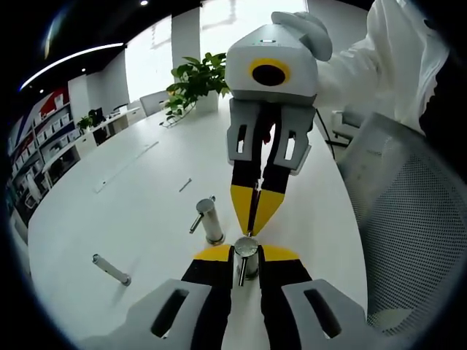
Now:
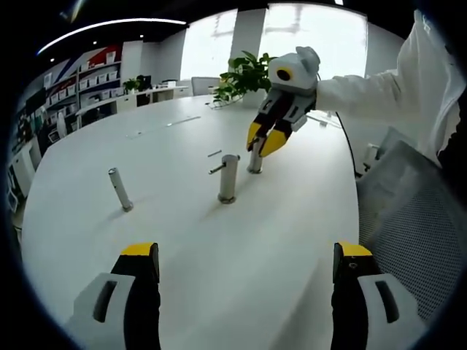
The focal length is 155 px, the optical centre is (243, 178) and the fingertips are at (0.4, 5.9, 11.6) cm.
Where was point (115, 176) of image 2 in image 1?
[101, 263]
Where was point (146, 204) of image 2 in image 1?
[140, 270]
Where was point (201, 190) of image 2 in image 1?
[184, 236]
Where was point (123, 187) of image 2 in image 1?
[114, 267]
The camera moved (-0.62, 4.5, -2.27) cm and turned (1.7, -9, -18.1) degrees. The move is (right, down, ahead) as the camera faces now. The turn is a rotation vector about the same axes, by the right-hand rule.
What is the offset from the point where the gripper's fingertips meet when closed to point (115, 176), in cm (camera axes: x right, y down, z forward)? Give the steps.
Same point in image 1: (101, 263)
Lens distortion: too large to triangulate
Depth by eye ≈ 13.7 cm
Right of the camera ≈ -15.3 cm
Down from the camera ≈ -0.2 cm
Offset = (right, down, depth) − fingertips = (-15.3, -0.2, 13.7) − (0.4, 5.9, 11.6) = (-15.7, -6.1, 2.1) cm
If I closed now, would that point be between the fingertips? no
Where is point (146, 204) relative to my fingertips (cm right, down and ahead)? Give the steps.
Same point in image 1: (140, 270)
Lens distortion: too large to triangulate
Depth by eye ≈ 18.5 cm
Right of the camera ≈ -13.8 cm
Down from the camera ≈ 3.7 cm
Offset = (right, down, depth) − fingertips = (-13.8, 3.7, 18.5) − (0.4, 5.9, 11.6) = (-14.2, -2.2, 6.9) cm
If I closed now, would that point be between the fingertips? no
